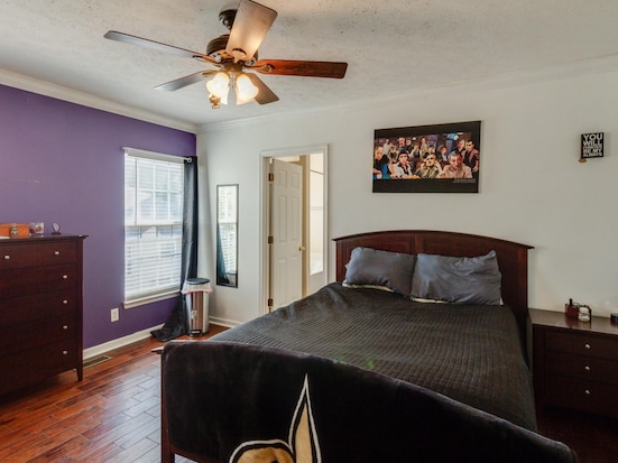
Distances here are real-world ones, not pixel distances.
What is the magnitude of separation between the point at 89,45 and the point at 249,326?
2.07 metres

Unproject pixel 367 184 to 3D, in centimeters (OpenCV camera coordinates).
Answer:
(55, -45, 360)

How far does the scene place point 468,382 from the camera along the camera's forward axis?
4.69ft

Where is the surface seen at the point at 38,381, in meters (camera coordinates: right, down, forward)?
(-2.03, 1.13, 2.71)

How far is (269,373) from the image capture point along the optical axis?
1.39 metres

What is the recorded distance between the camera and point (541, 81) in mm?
2906

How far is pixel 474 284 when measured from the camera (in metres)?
2.79

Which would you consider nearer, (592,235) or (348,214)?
(592,235)

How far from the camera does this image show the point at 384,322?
2.29 metres

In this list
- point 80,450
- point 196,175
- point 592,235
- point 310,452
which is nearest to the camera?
point 310,452

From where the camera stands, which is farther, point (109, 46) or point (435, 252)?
point (435, 252)

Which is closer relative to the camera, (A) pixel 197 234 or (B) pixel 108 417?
(B) pixel 108 417

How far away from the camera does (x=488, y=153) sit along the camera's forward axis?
10.2 feet

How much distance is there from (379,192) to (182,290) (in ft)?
7.98

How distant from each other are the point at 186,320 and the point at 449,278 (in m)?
2.81

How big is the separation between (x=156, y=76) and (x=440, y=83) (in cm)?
231

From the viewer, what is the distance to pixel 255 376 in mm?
1421

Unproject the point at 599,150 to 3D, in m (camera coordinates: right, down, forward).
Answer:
(2.04, -0.57, 2.71)

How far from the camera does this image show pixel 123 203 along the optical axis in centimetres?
369

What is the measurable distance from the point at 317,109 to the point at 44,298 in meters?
2.92

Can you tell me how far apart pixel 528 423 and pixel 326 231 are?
8.68 feet

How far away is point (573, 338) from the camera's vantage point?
2.45m

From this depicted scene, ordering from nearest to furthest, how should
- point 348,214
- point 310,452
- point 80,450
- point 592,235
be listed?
point 310,452, point 80,450, point 592,235, point 348,214
